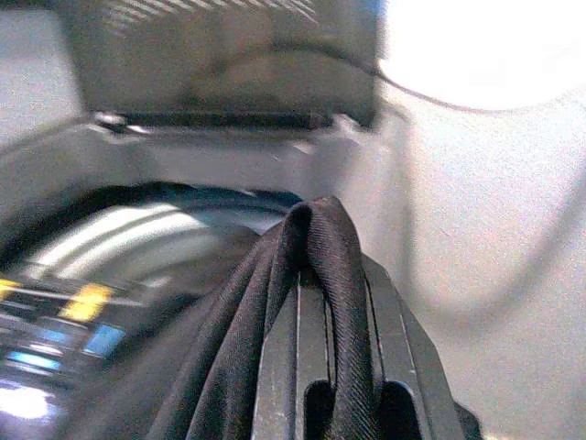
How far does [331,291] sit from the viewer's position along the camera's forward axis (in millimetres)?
78

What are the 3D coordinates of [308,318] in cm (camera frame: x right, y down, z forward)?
(0.3, 2.1, 7.5)

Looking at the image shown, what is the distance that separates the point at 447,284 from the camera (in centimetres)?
56.5

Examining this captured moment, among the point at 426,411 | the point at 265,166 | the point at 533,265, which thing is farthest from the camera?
the point at 533,265

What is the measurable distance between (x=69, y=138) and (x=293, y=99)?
1.030 feet

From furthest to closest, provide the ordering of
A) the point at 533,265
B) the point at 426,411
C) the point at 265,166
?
1. the point at 533,265
2. the point at 265,166
3. the point at 426,411

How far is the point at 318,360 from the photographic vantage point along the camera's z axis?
0.219 ft

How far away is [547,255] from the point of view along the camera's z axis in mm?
511

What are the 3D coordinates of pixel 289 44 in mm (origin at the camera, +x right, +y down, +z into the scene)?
(-3, -182, 398)

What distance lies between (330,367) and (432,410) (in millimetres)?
18

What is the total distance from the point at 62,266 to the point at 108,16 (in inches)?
12.81

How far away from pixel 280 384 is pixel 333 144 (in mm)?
335

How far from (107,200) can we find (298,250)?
0.537m

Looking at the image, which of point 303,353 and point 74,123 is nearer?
point 303,353

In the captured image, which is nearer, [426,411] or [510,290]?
[426,411]

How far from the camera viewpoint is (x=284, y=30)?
1.290 feet

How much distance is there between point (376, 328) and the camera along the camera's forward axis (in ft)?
0.242

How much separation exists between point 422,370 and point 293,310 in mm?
27

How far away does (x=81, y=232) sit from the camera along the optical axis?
1.707 feet

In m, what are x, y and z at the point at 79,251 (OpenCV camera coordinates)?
(-0.297, 0.053, 0.514)

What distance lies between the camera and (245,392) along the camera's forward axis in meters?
0.069

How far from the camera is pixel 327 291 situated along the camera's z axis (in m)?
0.079
